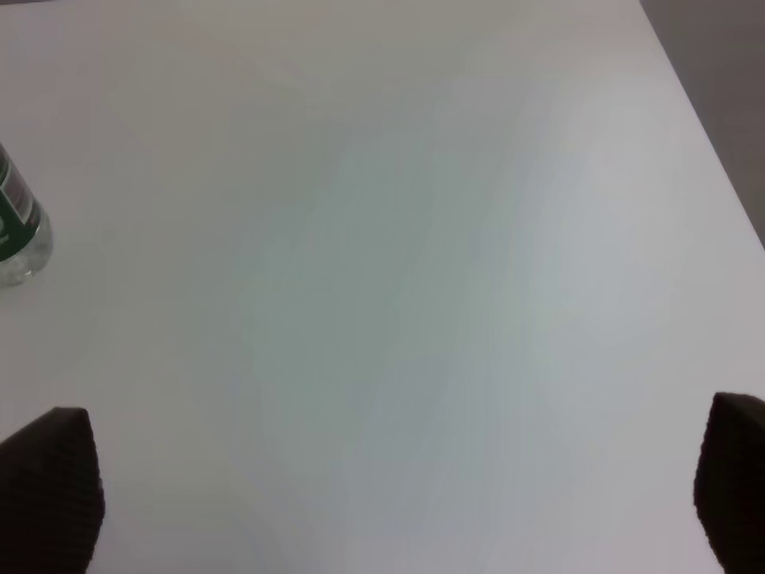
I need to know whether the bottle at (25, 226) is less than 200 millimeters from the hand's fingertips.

no

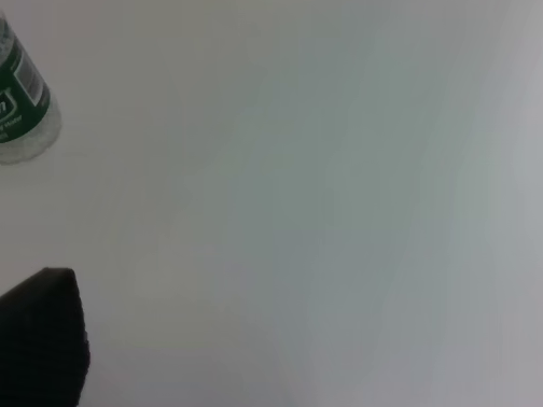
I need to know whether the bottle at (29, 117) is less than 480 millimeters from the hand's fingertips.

yes

